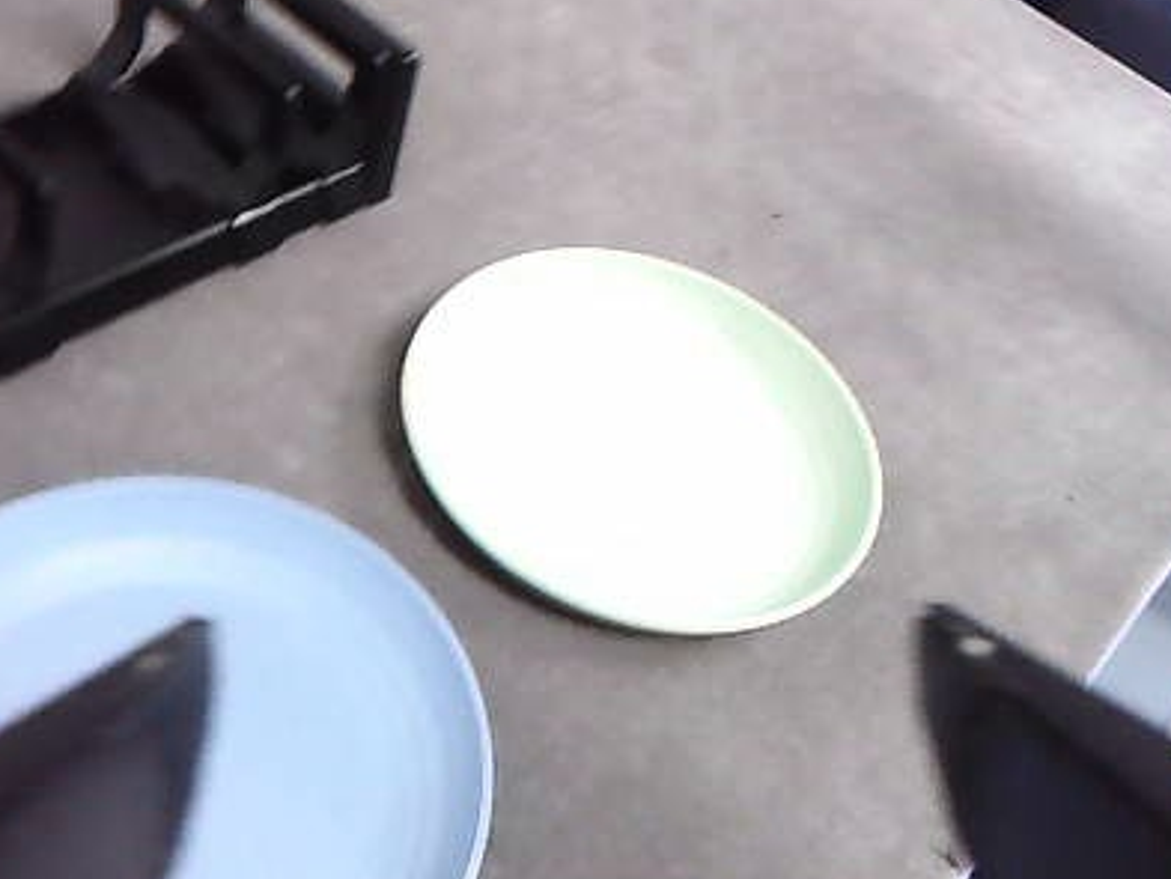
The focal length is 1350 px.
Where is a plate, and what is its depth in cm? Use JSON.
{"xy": [621, 424], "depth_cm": 57.1}
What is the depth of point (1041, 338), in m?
0.69
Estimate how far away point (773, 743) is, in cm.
48.4
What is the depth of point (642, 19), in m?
0.81
